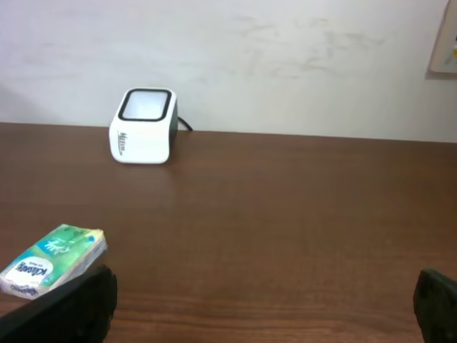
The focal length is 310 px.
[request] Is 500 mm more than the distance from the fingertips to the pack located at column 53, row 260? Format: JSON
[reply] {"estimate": true}
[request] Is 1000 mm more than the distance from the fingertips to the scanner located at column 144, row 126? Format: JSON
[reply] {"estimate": true}
